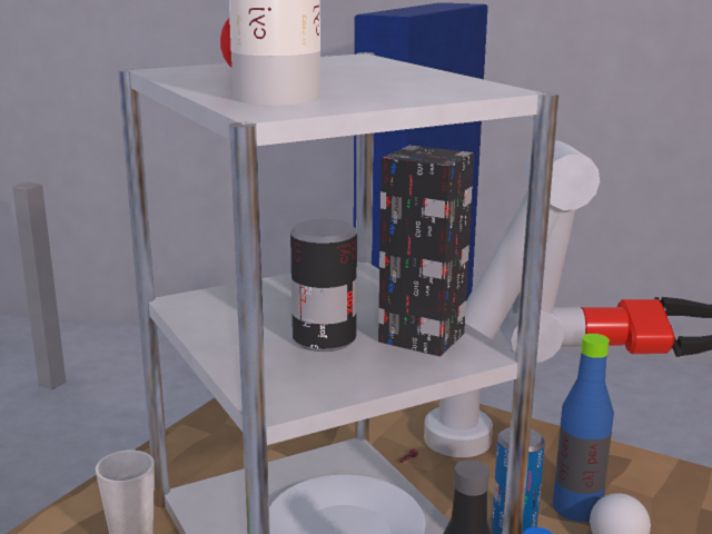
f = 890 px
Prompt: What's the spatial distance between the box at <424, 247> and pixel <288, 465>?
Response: The estimated distance from pixel <288, 465> to the box at <424, 247> is 44.8 cm.

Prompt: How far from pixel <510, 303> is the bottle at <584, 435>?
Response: The estimated distance from pixel <510, 303> to the bottle at <584, 435> is 20.3 cm.

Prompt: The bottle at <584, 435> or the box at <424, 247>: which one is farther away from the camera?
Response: Comparing the bottle at <584, 435> with the box at <424, 247>, the object at greater depth is the bottle.

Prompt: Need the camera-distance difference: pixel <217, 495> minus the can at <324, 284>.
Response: Compared with the can at <324, 284>, pixel <217, 495> is farther from the lens by 24.0 cm.

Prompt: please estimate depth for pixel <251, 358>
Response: In camera coordinates, pixel <251, 358> has a depth of 71.8 cm.

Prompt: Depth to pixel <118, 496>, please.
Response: In camera coordinates, pixel <118, 496> has a depth of 97.7 cm.

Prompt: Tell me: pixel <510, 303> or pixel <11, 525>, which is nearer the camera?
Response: In the depth comparison of pixel <510, 303> and pixel <11, 525>, the closer one is pixel <510, 303>.

